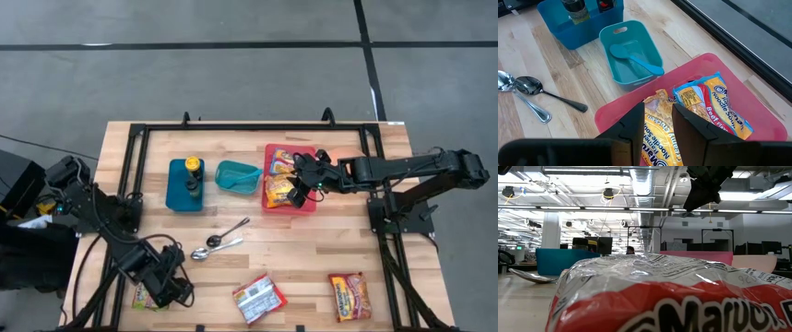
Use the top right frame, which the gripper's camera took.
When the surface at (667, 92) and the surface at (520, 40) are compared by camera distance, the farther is the surface at (520, 40).
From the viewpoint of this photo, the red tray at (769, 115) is 24.3 centimeters away.
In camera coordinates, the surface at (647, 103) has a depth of 28.3 centimeters.
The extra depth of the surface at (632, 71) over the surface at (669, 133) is 10.5 centimeters.
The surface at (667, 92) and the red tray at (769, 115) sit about 17.3 centimeters from each other.
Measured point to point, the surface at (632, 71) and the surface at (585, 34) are 15.2 centimeters apart.
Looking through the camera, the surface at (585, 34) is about 37.0 centimeters away.
